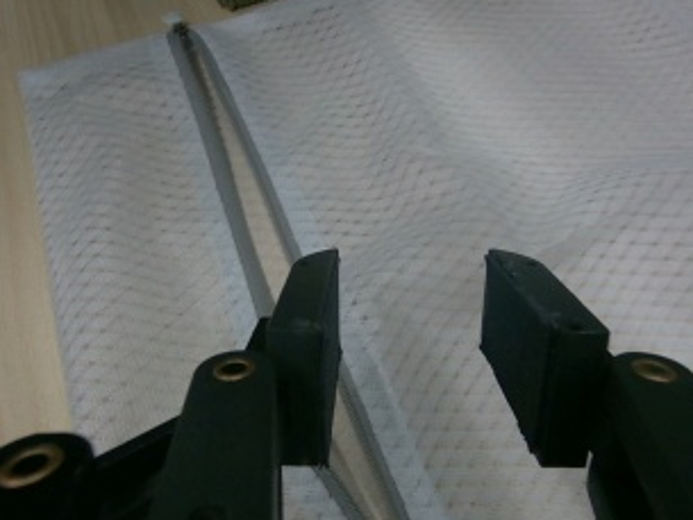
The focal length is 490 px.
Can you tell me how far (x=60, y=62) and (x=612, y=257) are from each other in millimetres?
260

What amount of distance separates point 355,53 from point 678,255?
6.52 inches

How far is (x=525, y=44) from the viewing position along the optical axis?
0.24 metres

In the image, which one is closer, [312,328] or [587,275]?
[312,328]

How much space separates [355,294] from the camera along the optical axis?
167mm

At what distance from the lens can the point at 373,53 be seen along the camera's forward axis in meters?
0.24

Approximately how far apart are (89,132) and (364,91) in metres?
0.12

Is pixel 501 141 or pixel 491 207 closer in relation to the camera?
pixel 491 207

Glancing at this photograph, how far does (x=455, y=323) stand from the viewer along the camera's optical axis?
0.17 m

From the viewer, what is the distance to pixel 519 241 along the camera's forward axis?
0.561 ft

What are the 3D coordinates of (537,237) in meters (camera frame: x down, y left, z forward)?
(-0.008, -0.068, 0.173)

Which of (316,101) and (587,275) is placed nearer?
(587,275)

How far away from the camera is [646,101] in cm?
21.9

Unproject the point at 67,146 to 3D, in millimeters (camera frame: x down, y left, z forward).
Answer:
(-49, 121, 219)

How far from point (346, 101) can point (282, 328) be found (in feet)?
0.56

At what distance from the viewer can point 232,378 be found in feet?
0.23

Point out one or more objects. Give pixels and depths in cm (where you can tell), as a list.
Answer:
- mesh bag (616, 157)
- zipper (228, 191): 20.5 cm

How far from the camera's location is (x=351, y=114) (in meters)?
0.22
